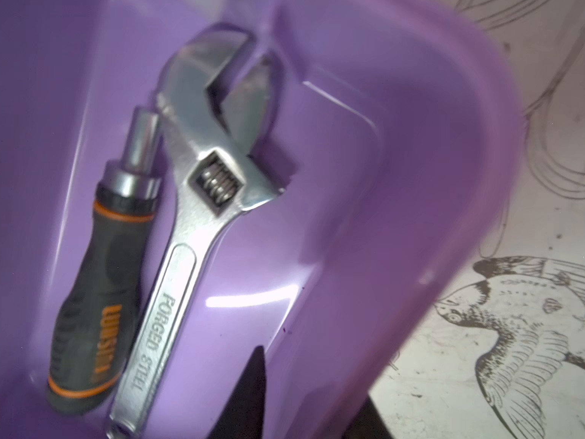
Query: For this image, determine the depth of the stubby screwdriver at (98, 300). Measure in centimetres.
Result: It's about 11.6cm away.
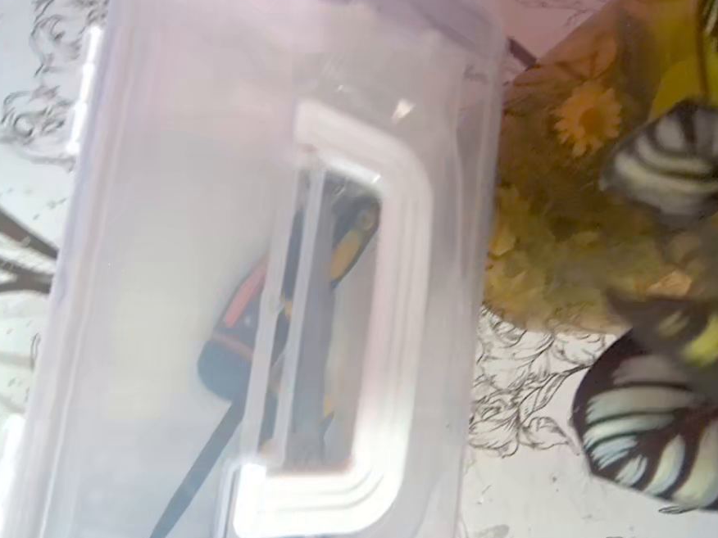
Query: For this image, determine the depth of the surface at (621, 514). Measure in centimetres.
Result: It's about 37.4cm away.
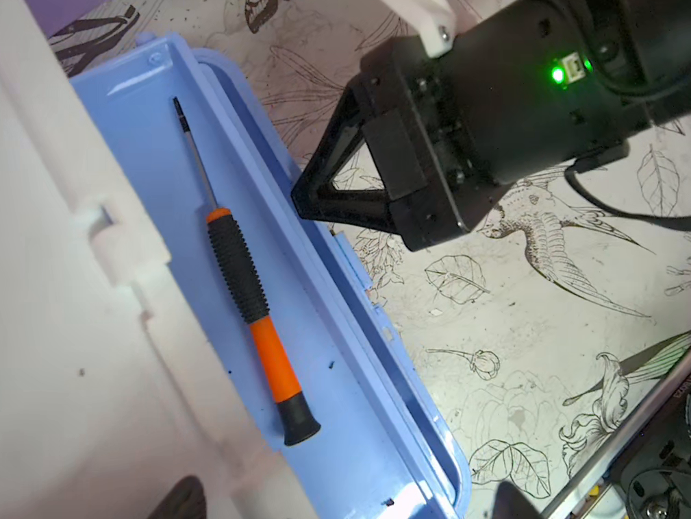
Query: For this image, determine the depth of the surface at (17, 271). Measure in centimetres.
Result: It's about 10.9cm away.
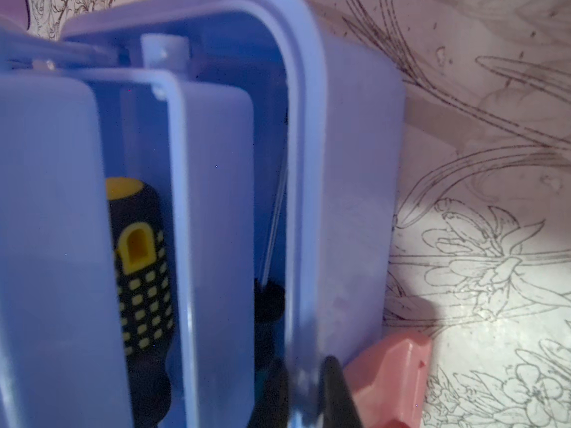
Query: For this image, determine the depth of the pink latch at (395, 386). Measure in centimetres.
Result: It's about 13.4cm away.
